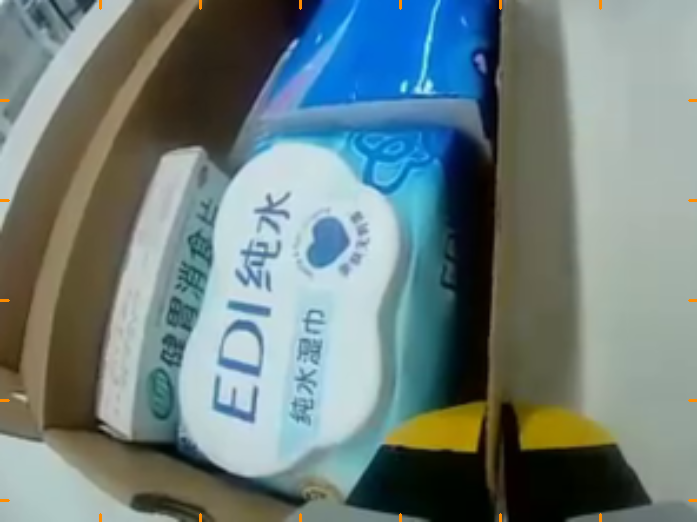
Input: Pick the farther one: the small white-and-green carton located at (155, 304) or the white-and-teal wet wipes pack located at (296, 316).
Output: small white-and-green carton
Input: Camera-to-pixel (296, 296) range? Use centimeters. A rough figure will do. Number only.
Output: 13
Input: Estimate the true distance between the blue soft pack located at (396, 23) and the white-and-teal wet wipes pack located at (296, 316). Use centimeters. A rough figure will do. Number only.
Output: 12
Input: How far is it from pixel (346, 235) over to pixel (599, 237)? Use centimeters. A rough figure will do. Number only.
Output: 11
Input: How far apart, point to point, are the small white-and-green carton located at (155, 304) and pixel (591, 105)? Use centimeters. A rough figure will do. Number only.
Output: 22
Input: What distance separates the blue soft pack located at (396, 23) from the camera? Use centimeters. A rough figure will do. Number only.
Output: 16
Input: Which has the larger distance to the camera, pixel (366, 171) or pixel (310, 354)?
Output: pixel (366, 171)
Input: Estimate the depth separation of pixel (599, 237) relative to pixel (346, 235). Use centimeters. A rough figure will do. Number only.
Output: 3
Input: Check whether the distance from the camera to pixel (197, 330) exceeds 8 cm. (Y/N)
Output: Y
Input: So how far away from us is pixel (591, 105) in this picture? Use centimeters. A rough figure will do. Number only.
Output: 18
